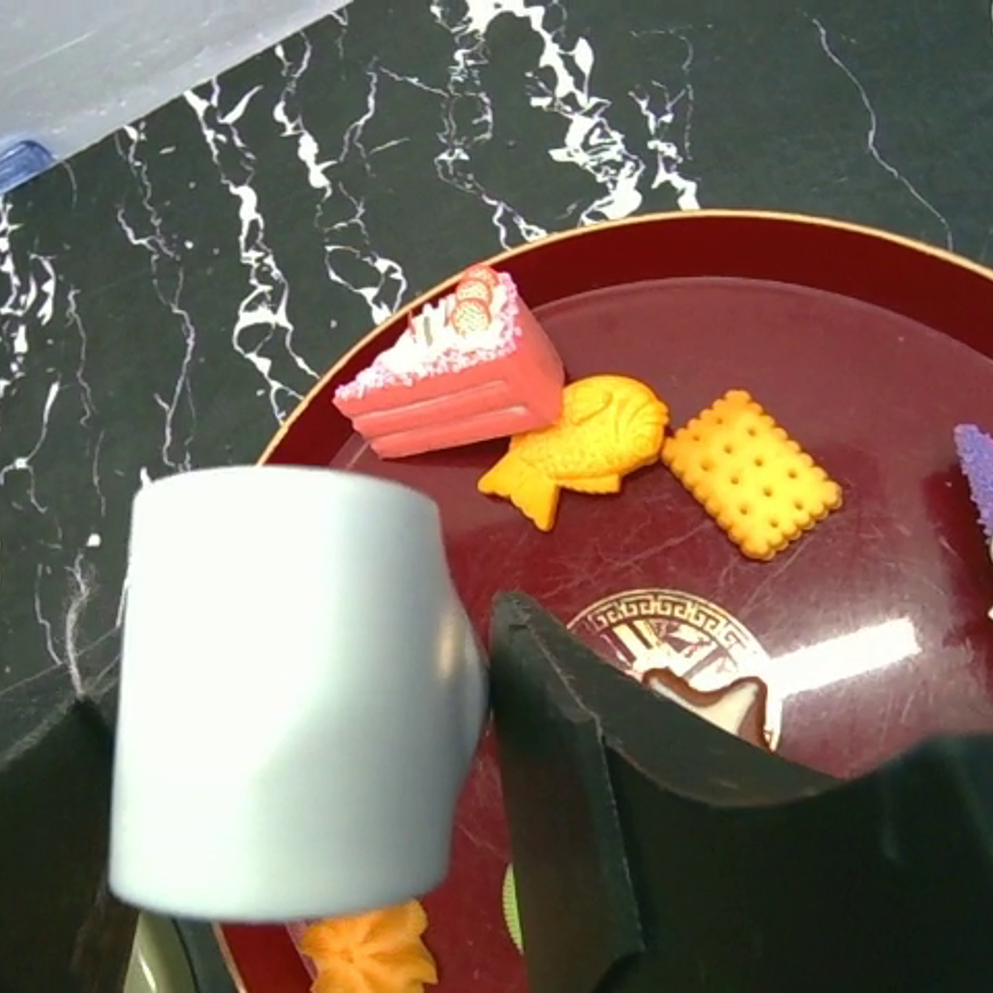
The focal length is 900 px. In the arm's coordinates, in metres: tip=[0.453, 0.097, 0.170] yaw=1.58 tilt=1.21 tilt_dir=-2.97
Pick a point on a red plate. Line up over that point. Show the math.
Red plate: at (882, 342)
Spot straight below the gripper: (341, 611)
Offset right in the image ≈ 0.110 m
Offset up in the image ≈ 0.100 m
Image right, in the arm's axes = (cos(yaw), sin(yaw)) = (cos(1.58), sin(1.58)) = (-0.009, 1.000)
Image up, in the arm's axes = (-sin(yaw), cos(yaw)) = (-1.000, -0.009)
Move = offset right × image right + offset up × image up = 0.110 × (-0.009, 1.000) + 0.100 × (-1.000, -0.009) = (-0.101, 0.109) m
Goal = tip + move = (0.453, 0.097) + (-0.101, 0.109) = (0.352, 0.206) m
Distance to move = √((-0.101)² + 0.109²) = 0.149 m
Lined up to begin with (within 0.02 m)? 0.149 ≥ 0.02, so no
